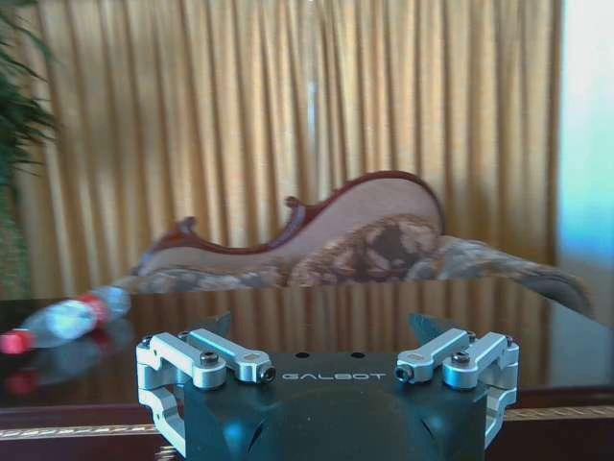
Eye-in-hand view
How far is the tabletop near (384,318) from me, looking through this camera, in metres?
Maybe 0.646 m.
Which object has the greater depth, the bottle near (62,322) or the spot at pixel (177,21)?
The more distant is the spot at pixel (177,21).
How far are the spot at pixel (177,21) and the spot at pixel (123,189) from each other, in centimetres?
I get 115.6 cm.
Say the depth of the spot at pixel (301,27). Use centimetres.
239.4 cm from the camera.
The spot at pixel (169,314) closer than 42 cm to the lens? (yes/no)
No.
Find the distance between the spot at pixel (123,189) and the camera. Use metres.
Somewhere near 2.552 m.
